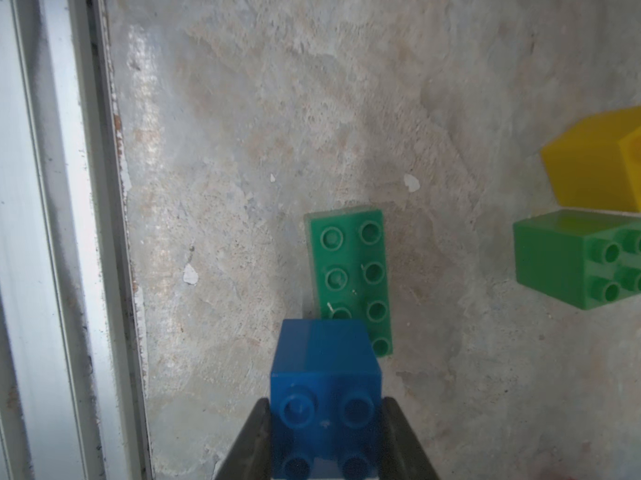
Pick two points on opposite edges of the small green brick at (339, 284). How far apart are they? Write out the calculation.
True size: about 3.1 cm
Endpoints: (314, 287), (387, 279)
Size in the image = sqrt((387 - 314)^2 + (287 - 279)^2) = 73 px
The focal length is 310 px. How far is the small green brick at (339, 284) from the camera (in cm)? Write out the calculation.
Distance = focal length * true size / size in the image = 310 * 3.1 / 73 = 13.2 cm
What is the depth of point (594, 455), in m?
0.20
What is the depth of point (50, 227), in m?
0.13
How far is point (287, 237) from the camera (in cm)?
14.6
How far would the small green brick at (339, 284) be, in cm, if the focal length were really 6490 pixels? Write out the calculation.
Distance = focal length * true size / size in the image = 6490 * 3.1 / 73 = 275.6 cm
